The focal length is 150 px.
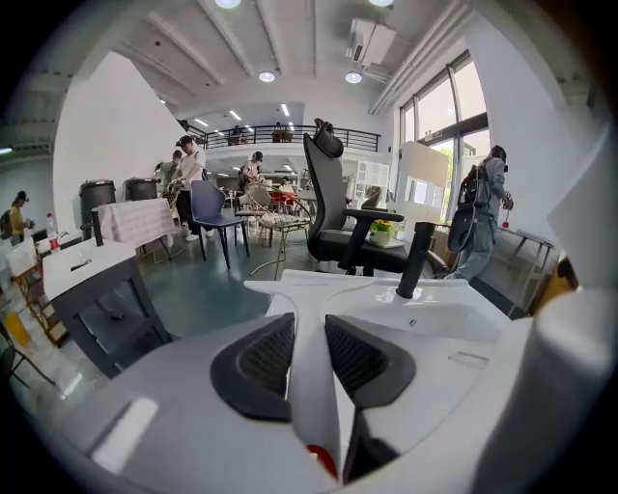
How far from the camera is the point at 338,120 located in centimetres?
467.6

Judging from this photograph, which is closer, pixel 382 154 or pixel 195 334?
pixel 195 334

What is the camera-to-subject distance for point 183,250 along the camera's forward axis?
1.529 m

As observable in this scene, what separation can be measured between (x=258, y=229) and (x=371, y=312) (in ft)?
8.986

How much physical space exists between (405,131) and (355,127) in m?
1.959

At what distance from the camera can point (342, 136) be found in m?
4.890

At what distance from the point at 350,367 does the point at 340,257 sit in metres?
0.688

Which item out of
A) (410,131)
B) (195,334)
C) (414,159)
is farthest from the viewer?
(410,131)

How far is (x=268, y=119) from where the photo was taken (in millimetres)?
5271

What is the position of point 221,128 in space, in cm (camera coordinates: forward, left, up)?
(506.7, 402.8, 542.1)

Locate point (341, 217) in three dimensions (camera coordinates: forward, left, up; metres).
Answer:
(0.972, -0.223, 0.192)

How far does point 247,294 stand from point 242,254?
76.4 centimetres

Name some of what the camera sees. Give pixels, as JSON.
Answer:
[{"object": "squeegee", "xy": [311, 338]}]

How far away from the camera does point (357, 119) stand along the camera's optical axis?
15.106 ft

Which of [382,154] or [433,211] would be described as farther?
[382,154]

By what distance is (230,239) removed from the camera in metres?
2.039

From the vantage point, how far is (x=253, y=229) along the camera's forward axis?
2702 mm

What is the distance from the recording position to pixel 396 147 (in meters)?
3.982
